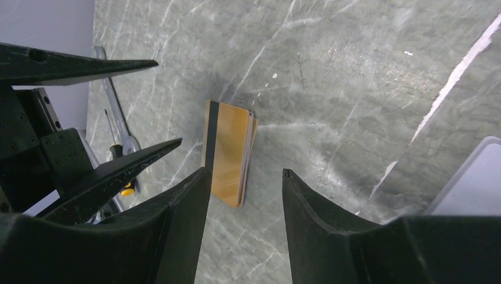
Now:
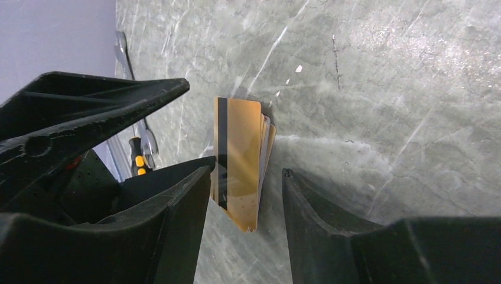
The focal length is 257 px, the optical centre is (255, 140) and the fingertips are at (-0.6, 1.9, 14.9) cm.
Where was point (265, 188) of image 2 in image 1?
[250, 168]
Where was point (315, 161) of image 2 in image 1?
[289, 140]
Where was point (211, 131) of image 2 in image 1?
[201, 129]
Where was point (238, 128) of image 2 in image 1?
[227, 127]
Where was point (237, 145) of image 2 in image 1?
[225, 140]
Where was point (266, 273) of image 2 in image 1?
[253, 238]
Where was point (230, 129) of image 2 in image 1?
[219, 128]
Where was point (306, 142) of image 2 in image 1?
[282, 128]
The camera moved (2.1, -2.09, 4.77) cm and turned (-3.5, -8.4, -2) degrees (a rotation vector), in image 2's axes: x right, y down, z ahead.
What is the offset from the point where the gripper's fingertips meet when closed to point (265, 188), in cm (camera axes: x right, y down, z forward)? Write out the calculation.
Match in image 1: (250, 168)
Lens distortion: small
Without the rotation = (250, 168) rotated by (3.5, 8.4, 2) degrees = (287, 153)
Parallax in y = 153 - 188 = -35 px
Pixels from centre = 153 - 140 = 13 px
Depth = (focal length * move down - pixels from centre * move ahead) / parallax = (257 * (-2.09) - 13 * 4.77) / (-35) = (-537.13 - 62.01) / (-35) = -599.14 / (-35) = 17.1 cm
Right of the camera = (x - centre x) * depth / focal length = (265 - 255) * 17.1 / 257 = 0.7 cm
Down from the camera = (y - centre y) * depth / focal length = (188 - 140) * 17.1 / 257 = 3.2 cm
From the fingertips = (right, down, depth) - fingertips = (0.7, 3.2, 17.1) - (-0.6, 1.9, 14.9) = (1.3, 1.3, 2.2) cm
Between the fingers? no
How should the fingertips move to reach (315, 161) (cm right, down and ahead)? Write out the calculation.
Match in image 1: (289, 140)
Lens distortion: small
Without the rotation = (289, 140) rotated by (3.5, 8.4, 2) degrees = (329, 126)
Parallax in y = 126 - 161 = -35 px
Pixels from centre = 126 - 140 = -14 px
Depth = (focal length * move down - pixels from centre * move ahead) / parallax = (257 * (-2.09) - (-14) * 4.77) / (-35) = (-537.13 - (-66.78)) / (-35) = -470.35 / (-35) = 13.4 cm
Right of the camera = (x - centre x) * depth / focal length = (315 - 255) * 13.4 / 257 = 3.1 cm
Down from the camera = (y - centre y) * depth / focal length = (161 - 140) * 13.4 / 257 = 1.1 cm
From the fingertips = (right, down, depth) - fingertips = (3.1, 1.1, 13.4) - (-0.6, 1.9, 14.9) = (3.7, -0.8, -1.5) cm
Between the fingers? maybe
